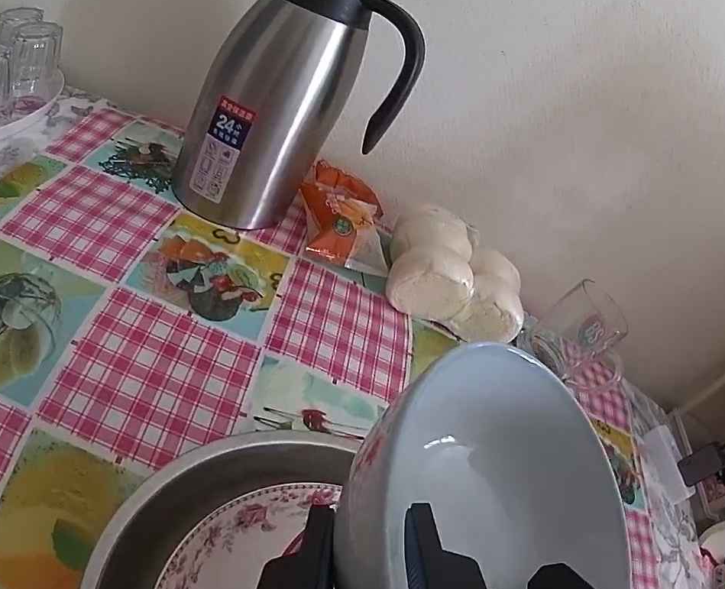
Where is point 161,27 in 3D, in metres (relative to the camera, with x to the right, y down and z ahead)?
(-0.231, -0.332, 0.458)

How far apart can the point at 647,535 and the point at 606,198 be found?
0.42 m

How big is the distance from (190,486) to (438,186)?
18.35 inches

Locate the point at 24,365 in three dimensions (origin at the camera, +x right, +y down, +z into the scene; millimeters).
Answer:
(-214, 32, 239)

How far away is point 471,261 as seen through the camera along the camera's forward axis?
47.9 centimetres

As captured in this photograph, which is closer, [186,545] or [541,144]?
[186,545]

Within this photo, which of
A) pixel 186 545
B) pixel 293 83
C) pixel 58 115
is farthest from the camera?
pixel 58 115

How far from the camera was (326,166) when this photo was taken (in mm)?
489

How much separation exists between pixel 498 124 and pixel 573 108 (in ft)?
0.30

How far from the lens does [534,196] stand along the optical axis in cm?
55.3

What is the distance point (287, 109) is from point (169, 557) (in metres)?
0.33

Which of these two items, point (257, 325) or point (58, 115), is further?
point (58, 115)

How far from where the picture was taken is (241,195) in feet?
1.34

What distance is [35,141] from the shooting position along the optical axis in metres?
0.38

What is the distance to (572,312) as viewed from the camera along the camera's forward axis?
471 mm

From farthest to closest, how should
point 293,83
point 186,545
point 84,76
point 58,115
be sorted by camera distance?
1. point 84,76
2. point 58,115
3. point 293,83
4. point 186,545

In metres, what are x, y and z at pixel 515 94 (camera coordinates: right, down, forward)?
(0.168, -0.235, 0.481)

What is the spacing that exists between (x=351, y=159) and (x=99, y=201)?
0.964 feet

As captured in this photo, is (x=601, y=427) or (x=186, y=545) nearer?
(x=186, y=545)

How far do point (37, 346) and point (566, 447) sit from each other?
0.998 feet

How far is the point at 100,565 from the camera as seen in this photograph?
0.14 meters

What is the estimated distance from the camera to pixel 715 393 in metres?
0.65

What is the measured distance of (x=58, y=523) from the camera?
18.9 centimetres
